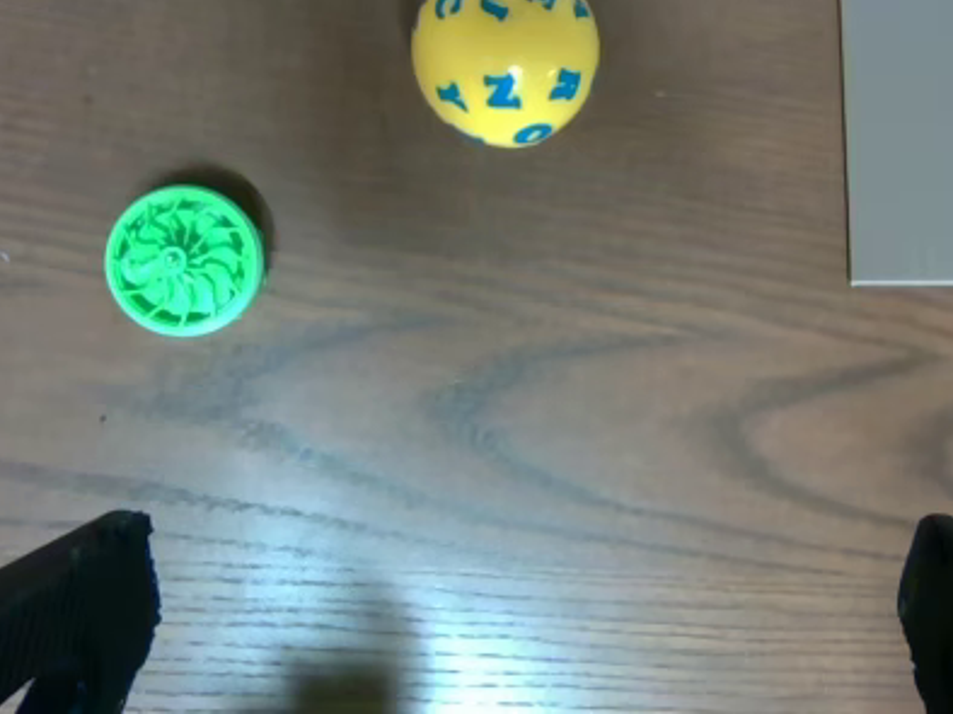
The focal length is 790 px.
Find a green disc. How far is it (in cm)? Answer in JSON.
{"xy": [182, 252], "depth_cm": 26.6}
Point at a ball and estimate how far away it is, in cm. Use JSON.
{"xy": [504, 37], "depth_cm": 24.7}
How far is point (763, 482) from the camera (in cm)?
32.9
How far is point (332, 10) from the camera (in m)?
0.300
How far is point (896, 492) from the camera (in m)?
0.339
